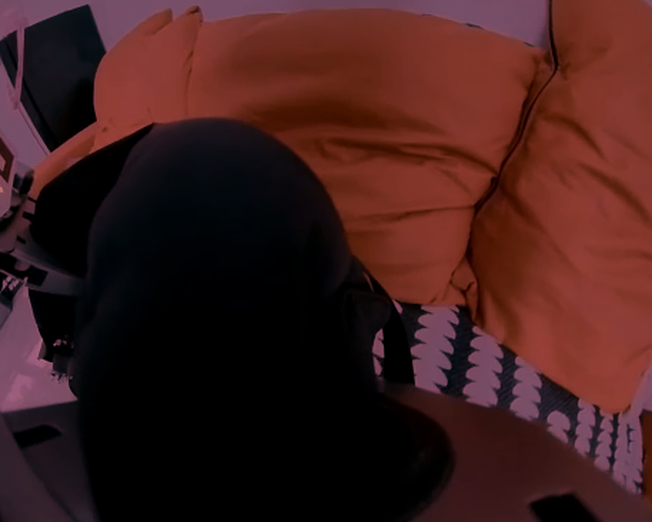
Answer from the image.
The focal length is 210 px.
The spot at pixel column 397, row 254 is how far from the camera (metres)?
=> In camera coordinates, the spot at pixel column 397, row 254 has a depth of 0.207 m.
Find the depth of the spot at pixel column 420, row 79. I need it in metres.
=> The depth of the spot at pixel column 420, row 79 is 0.163 m.
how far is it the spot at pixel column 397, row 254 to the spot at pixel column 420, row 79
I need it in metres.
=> The direct distance between the spot at pixel column 397, row 254 and the spot at pixel column 420, row 79 works out to 0.170 m.
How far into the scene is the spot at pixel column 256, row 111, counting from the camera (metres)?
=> The distance between the lens and the spot at pixel column 256, row 111 is 0.219 m.
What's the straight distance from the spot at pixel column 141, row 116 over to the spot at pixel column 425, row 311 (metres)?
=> A straight line from the spot at pixel column 141, row 116 to the spot at pixel column 425, row 311 would be 0.666 m long.
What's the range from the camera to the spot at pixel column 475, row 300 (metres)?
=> In this image, the depth of the spot at pixel column 475, row 300 is roughly 0.213 m.
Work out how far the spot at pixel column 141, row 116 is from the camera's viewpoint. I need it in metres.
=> The camera sees the spot at pixel column 141, row 116 at a depth of 0.333 m.
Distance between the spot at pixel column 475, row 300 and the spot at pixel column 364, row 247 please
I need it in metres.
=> A string stretched from the spot at pixel column 475, row 300 to the spot at pixel column 364, row 247 would measure 0.136 m.
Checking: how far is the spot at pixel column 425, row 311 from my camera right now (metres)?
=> The distance between the lens and the spot at pixel column 425, row 311 is 0.218 m.
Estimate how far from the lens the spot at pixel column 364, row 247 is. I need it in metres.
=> The spot at pixel column 364, row 247 sits 0.208 m from the camera.
